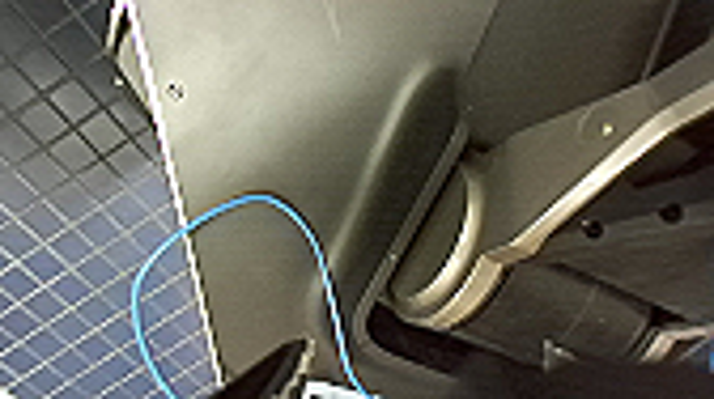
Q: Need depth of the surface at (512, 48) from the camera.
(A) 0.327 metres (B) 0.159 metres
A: (A)
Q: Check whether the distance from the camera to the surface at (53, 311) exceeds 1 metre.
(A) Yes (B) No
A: (B)
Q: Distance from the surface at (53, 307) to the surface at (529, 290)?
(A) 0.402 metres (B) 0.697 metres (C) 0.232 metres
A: (B)
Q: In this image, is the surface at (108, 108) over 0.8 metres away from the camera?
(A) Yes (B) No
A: (B)
